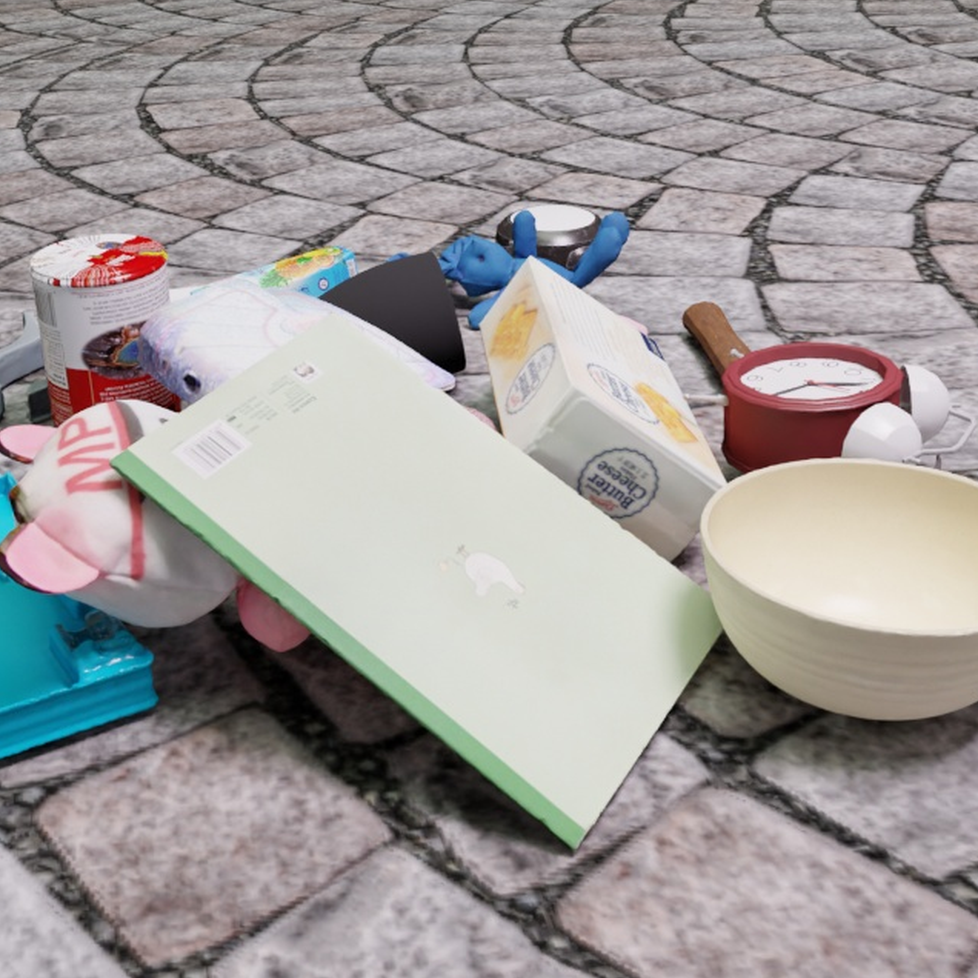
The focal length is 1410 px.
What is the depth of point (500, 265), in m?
1.030
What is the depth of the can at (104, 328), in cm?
90.6
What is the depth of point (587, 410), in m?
0.773
